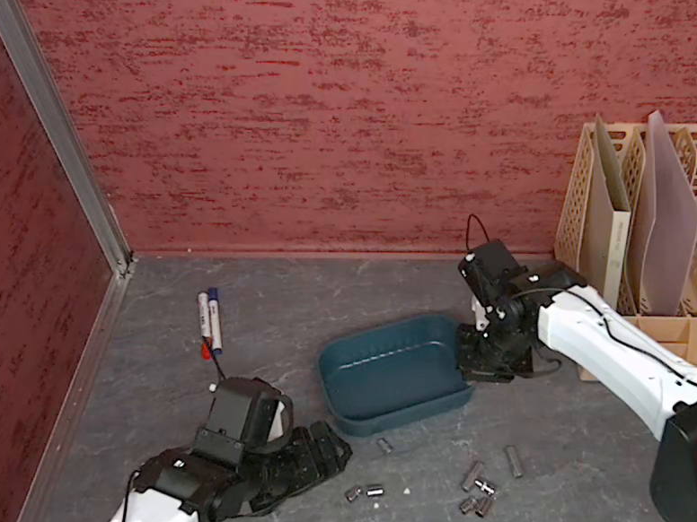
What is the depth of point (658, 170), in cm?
101.4
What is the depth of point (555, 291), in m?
0.673
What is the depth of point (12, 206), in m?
0.930
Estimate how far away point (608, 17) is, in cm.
91.0
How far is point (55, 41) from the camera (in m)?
0.945
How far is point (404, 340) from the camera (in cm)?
108.2
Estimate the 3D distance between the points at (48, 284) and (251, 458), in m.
0.572
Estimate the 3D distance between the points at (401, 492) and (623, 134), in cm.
67.0
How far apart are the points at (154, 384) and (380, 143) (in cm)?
53.9
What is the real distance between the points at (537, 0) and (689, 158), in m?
0.352
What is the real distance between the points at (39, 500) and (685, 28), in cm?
116.8
